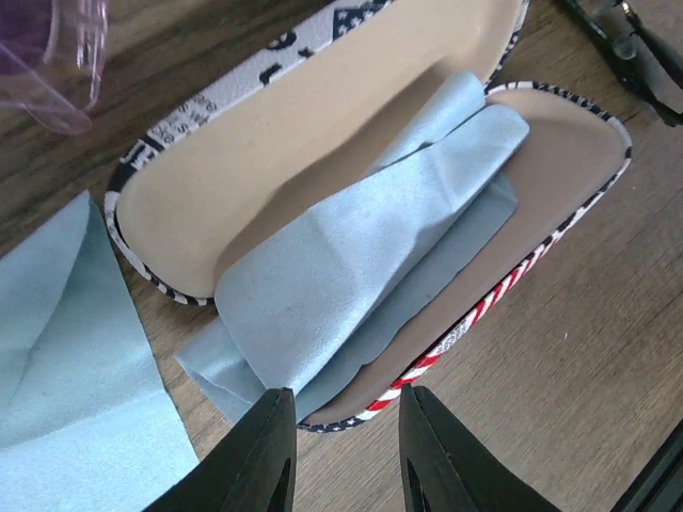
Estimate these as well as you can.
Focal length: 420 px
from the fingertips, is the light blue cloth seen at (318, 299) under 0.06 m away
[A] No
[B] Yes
[B]
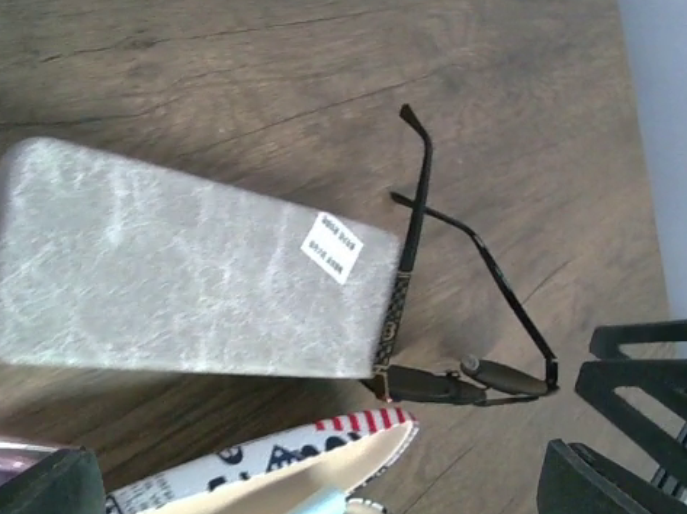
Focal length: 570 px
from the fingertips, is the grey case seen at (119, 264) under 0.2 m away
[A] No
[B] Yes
[B]
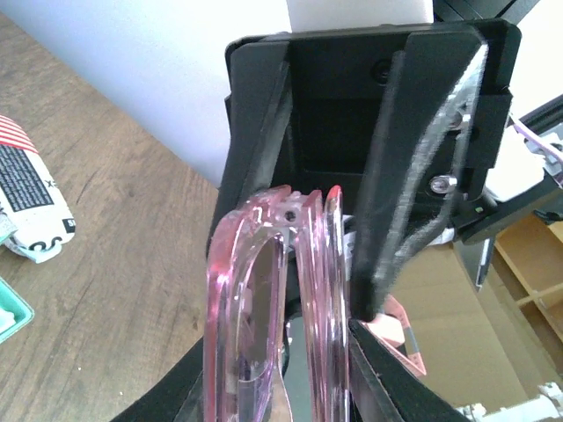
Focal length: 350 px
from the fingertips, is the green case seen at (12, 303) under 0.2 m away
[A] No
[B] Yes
[A]
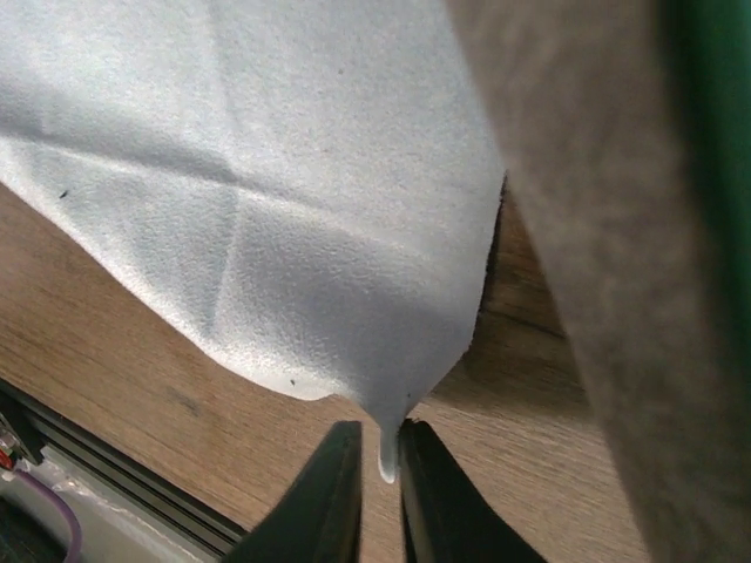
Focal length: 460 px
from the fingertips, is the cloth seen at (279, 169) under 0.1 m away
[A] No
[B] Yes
[B]
